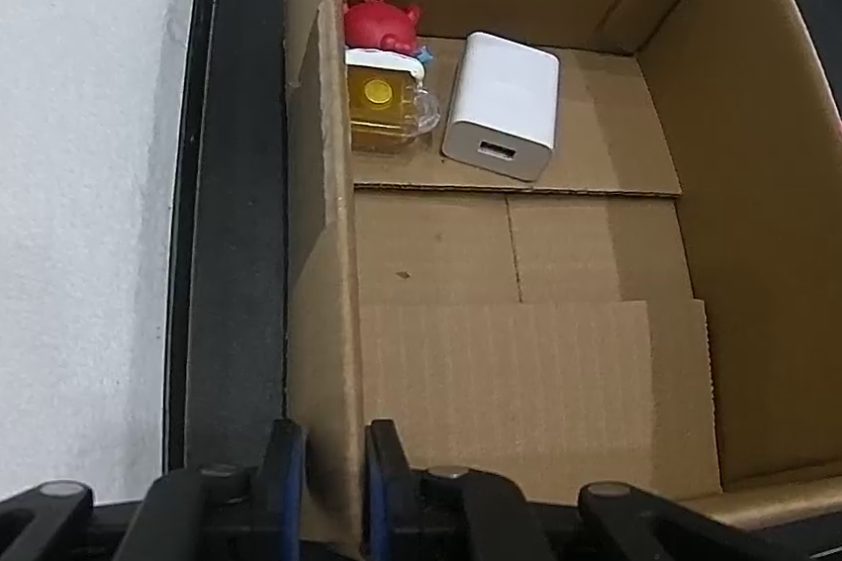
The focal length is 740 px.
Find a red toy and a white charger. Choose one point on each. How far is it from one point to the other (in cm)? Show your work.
Red toy: pixel (377, 24), depth ≈ 24.9 cm
White charger: pixel (502, 108), depth ≈ 24.6 cm
Gap across the image ≈ 5.2 cm
Depth gap = 24.9 - 24.6 = 0.3 cm
Distance = √(gap across the image² + depth gap²) = √(5.2² + 0.3²) = 5.2 cm
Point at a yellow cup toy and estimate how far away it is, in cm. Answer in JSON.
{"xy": [383, 98], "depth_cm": 24.0}
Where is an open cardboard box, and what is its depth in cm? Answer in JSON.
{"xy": [779, 156], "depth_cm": 21.0}
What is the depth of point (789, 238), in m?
0.21
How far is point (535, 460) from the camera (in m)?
0.23
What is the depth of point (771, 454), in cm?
21.2
